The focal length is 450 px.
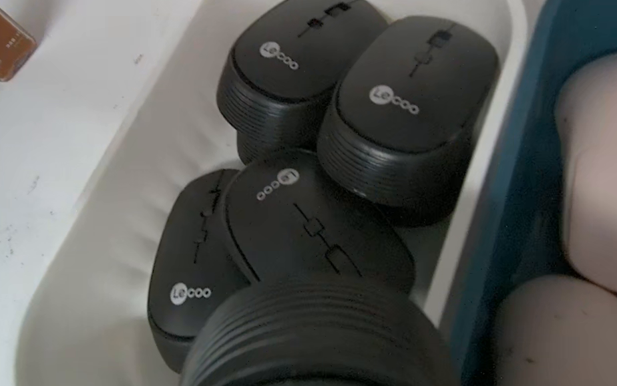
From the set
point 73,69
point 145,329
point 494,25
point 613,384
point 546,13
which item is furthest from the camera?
point 73,69

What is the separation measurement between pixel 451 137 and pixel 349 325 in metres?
0.111

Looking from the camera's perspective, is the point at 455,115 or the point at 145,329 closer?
the point at 455,115

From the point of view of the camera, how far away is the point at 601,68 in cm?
19.5

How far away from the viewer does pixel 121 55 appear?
1.099 ft

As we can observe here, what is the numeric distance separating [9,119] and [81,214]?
0.197 metres

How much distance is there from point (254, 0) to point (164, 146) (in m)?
0.092

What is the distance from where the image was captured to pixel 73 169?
1.003ft

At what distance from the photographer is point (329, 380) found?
0.073 meters

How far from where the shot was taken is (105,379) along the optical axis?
0.721ft

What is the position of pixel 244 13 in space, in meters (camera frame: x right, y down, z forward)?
(-0.036, -0.095, 0.251)

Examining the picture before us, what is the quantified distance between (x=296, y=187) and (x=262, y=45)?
67mm

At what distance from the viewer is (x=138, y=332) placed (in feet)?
0.796

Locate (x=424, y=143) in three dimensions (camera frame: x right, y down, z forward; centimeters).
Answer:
(4.4, -1.8, 17.0)

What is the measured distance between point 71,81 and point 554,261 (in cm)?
33.9

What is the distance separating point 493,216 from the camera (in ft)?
0.493

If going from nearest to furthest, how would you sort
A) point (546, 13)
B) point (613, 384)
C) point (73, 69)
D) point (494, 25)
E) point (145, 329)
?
point (613, 384)
point (546, 13)
point (494, 25)
point (145, 329)
point (73, 69)

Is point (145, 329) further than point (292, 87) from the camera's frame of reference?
Yes

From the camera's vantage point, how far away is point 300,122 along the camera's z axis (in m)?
0.203

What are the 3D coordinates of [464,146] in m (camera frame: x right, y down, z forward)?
(0.062, -0.018, 0.176)

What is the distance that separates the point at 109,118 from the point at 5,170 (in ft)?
0.278

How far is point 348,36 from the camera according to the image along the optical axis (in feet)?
0.703

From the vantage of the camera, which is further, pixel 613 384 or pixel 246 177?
pixel 246 177
